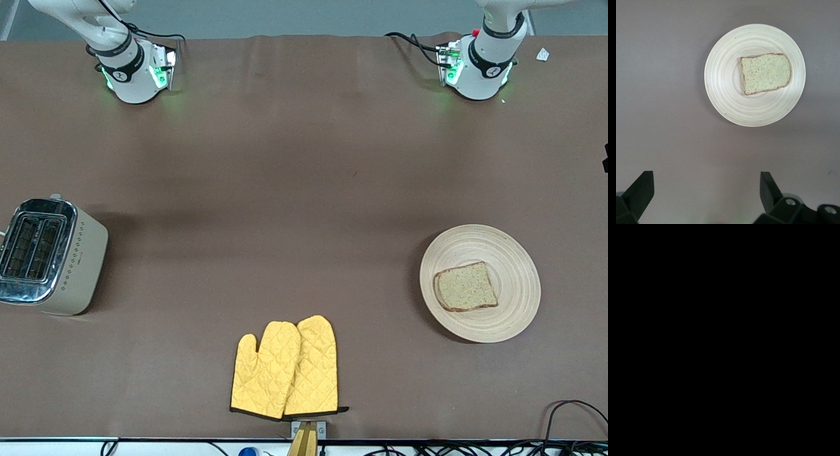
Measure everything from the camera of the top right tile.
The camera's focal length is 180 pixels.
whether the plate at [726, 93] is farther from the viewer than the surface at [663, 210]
No.
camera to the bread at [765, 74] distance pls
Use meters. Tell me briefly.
It's roughly 0.550 m from the lens.
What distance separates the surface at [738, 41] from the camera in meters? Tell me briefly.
Around 0.538 m.
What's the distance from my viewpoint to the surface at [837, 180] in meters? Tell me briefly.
0.657 m from the camera.
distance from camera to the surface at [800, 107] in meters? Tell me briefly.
Its depth is about 0.608 m.
